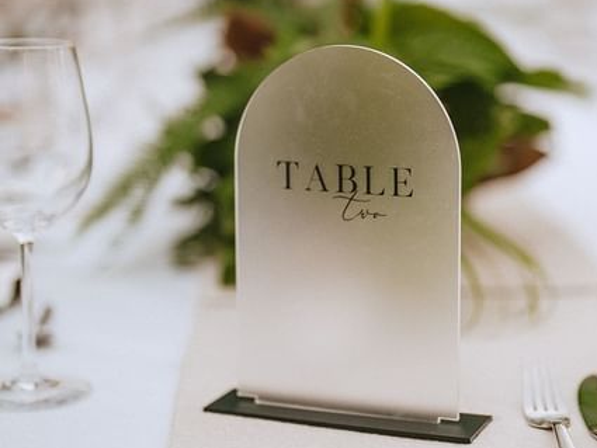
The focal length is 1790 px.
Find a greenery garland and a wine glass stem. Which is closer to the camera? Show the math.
Greenery garland: pixel (322, 6), depth: about 153.1 cm
Wine glass stem: pixel (27, 316), depth: about 100.2 cm
Compare the depths: 100.2 < 153.1
Closer to the camera: wine glass stem
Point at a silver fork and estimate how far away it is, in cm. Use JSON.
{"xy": [559, 422], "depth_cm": 96.4}
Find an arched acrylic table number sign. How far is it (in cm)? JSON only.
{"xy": [350, 250], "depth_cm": 96.9}
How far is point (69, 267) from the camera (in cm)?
132.5
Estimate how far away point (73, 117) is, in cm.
98.5
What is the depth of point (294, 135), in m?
0.971
